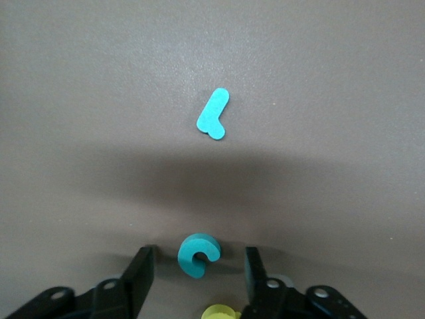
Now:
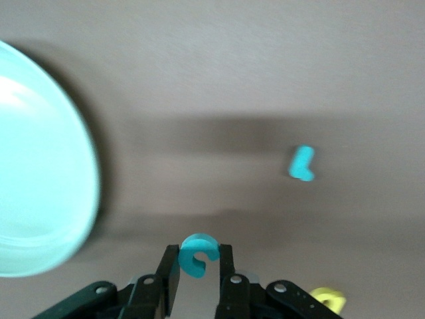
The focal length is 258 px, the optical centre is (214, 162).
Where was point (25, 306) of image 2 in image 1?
out of view
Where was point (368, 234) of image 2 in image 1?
[287, 231]
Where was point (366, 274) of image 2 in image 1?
hidden
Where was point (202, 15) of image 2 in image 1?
out of view
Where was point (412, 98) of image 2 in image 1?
[358, 57]
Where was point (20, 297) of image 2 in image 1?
out of view
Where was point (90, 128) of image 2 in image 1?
out of view
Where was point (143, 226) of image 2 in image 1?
out of view
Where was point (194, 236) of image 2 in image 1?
moved
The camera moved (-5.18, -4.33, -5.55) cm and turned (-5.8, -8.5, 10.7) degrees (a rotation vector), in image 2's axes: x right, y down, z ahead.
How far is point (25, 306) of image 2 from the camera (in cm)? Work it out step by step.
In image 1: out of view, so can't triangulate
Estimated depth: about 26.0 cm
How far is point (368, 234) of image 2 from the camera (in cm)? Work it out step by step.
In image 1: (287, 231)
Lens distortion: small
Corrected for the turn = (287, 231) rotated by (5.8, 8.5, -10.7) degrees = (338, 188)
Shift in y = 188 - 234 = -46 px
Pixels from centre = 188 - 162 = 26 px
Depth = (focal length * move down - pixels from centre * move ahead) / shift = (258 * (-4.33) - 26 * (-5.55)) / (-46) = (-1117.14 - (-144.3)) / (-46) = -972.84 / (-46) = 21.1 cm
